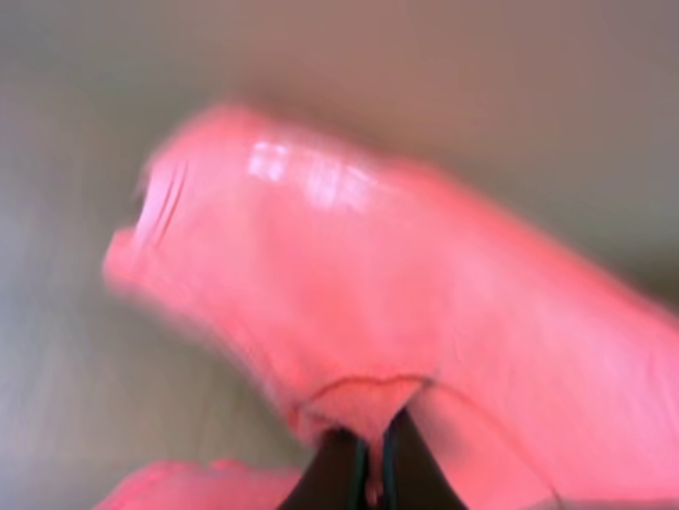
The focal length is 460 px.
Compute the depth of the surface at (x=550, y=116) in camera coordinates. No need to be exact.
0.46 m
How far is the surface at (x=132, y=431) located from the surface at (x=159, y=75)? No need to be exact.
0.36 m
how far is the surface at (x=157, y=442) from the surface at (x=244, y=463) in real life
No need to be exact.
0.09 m
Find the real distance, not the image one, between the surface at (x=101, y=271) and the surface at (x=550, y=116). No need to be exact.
0.51 m
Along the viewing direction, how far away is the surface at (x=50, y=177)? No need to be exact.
0.54 m
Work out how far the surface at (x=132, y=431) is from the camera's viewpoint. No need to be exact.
0.48 m
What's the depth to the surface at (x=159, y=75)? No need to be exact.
0.48 m
